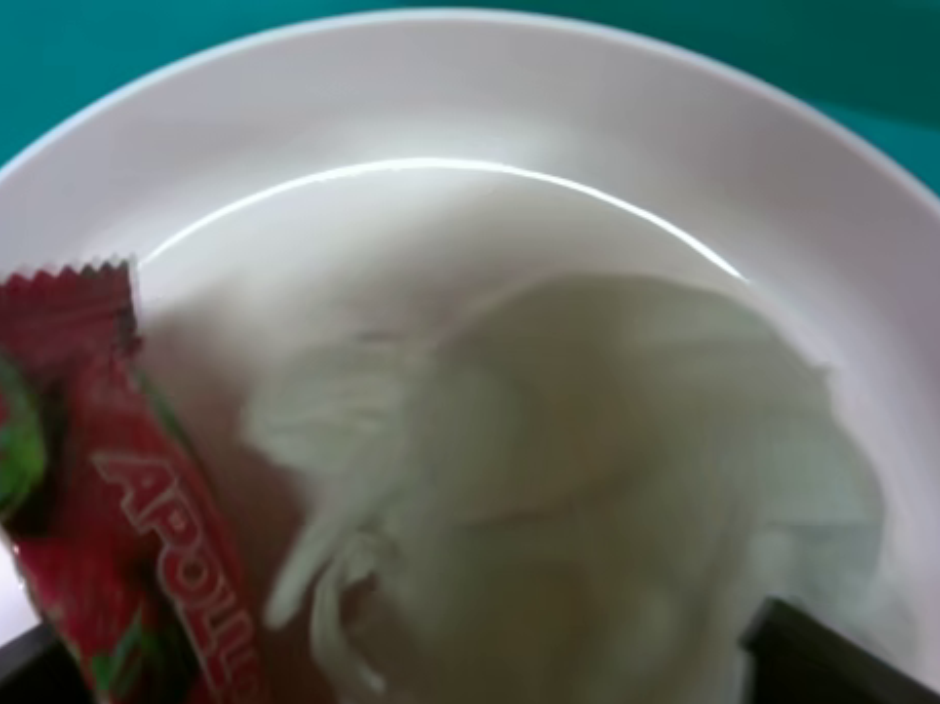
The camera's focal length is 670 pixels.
Input: Would the fingertips stop short of the white tissue at 581,473 with the gripper advancing 2cm?
Output: no
Input: Which direction, right or left, would a robot push the white tissue at 581,473 to get it to the red snack wrapper at 70,473?
Output: left
Input: Which vertical direction in the image takes the gripper toward the red snack wrapper at 70,473, down or up?
Output: up
